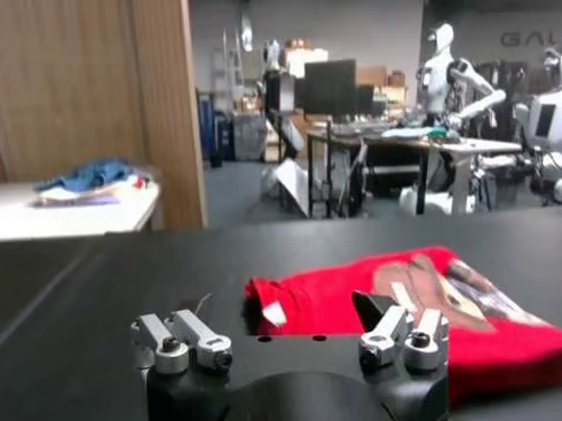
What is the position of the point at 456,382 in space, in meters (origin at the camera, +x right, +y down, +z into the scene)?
(0.137, 0.135, 0.296)

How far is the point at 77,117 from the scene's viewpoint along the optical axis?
4.334 ft

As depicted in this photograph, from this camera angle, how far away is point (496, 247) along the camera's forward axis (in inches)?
23.54

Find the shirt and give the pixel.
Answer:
(406,303)

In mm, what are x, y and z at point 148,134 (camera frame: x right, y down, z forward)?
(-494, -282, 1382)

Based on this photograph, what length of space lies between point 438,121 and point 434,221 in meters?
2.30

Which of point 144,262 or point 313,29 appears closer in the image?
point 144,262

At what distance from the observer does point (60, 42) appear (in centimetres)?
124.2

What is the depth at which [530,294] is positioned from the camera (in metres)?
0.46

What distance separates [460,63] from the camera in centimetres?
265.5

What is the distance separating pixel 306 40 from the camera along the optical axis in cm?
631.1

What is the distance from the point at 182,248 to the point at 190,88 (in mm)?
567

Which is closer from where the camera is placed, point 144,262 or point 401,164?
point 144,262

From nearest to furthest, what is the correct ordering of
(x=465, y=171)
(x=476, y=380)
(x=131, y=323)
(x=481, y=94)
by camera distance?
(x=476, y=380)
(x=131, y=323)
(x=465, y=171)
(x=481, y=94)

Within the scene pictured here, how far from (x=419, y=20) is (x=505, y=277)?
272.99 inches

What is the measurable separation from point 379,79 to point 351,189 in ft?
15.36

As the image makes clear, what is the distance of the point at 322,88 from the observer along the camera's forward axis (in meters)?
2.31

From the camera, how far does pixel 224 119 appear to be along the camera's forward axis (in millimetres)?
6409
